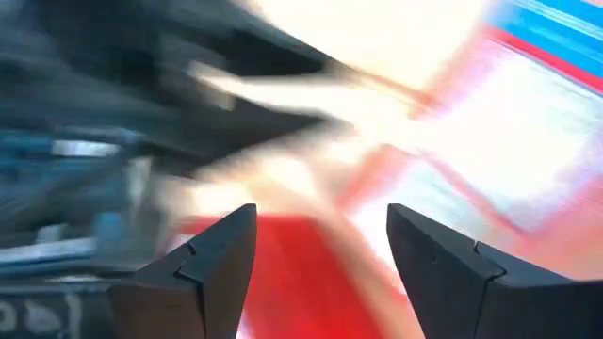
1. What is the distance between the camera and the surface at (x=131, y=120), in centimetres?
13.3 centimetres
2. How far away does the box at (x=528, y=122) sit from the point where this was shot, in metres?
0.142 metres
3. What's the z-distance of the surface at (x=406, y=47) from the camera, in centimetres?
19.6 centimetres
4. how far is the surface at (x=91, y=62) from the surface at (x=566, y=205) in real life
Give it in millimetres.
208 millimetres
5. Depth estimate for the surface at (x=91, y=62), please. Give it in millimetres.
125 millimetres
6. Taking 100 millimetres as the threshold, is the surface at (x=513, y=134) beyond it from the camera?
Yes
